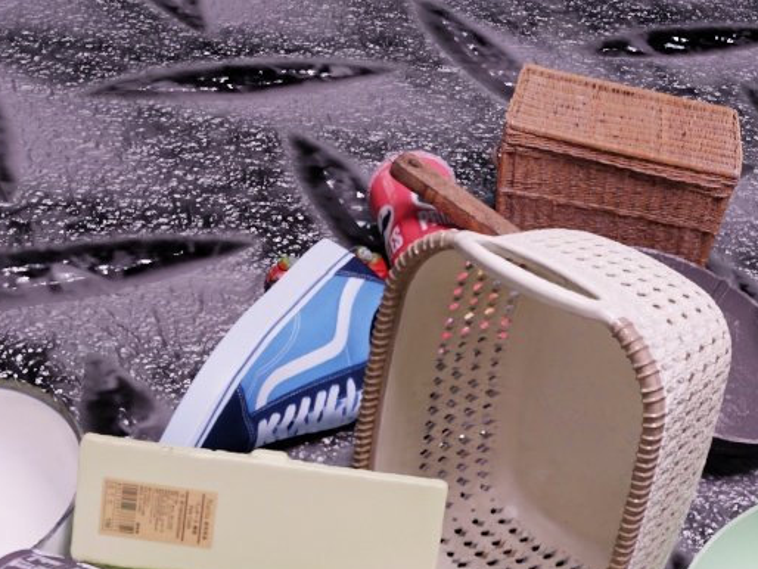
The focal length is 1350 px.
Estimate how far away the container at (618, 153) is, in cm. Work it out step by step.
Endpoints: (501, 140), (733, 190)
Physical size ≈ 19.4 cm
Size in pixels = √((733 − 501)² + (190 − 140)²) = 237 px
Distance from the camera = focal length × physical size ÷ size in pixels = 1350 × 19.4 ÷ 237 = 110.5 cm
